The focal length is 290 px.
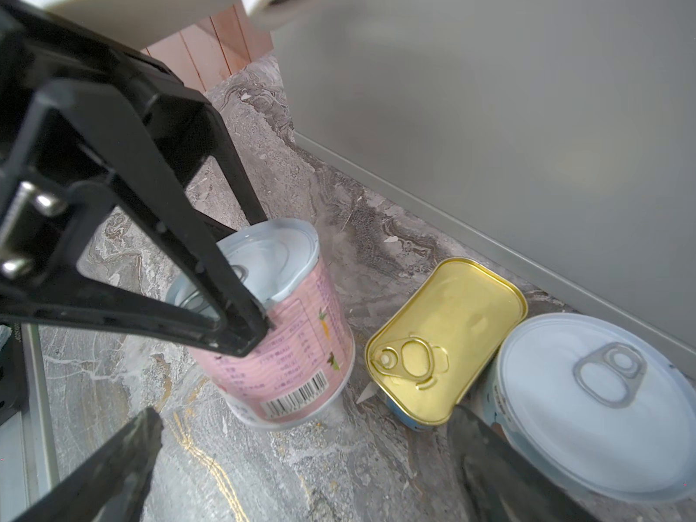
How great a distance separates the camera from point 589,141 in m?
0.167

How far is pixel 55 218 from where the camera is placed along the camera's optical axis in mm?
62

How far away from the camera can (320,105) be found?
300mm

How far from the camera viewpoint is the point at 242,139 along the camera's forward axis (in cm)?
41.3

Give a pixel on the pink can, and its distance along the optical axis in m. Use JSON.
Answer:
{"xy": [279, 344], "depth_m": 0.105}

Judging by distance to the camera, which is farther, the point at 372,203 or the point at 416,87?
the point at 372,203

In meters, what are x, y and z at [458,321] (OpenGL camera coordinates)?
(0.065, -0.035, -0.193)

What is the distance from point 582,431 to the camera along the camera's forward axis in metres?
0.149

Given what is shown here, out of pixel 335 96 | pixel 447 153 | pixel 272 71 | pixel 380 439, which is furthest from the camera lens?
pixel 272 71

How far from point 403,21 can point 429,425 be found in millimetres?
223

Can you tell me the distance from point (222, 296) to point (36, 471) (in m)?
0.282

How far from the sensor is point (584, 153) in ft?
0.565

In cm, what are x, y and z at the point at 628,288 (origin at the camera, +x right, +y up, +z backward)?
(16.4, -1.5, -20.5)

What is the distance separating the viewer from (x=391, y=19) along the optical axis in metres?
0.192

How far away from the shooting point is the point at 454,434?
9.8 centimetres

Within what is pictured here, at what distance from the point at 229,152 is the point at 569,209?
0.199 metres

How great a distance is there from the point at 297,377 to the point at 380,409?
117 mm
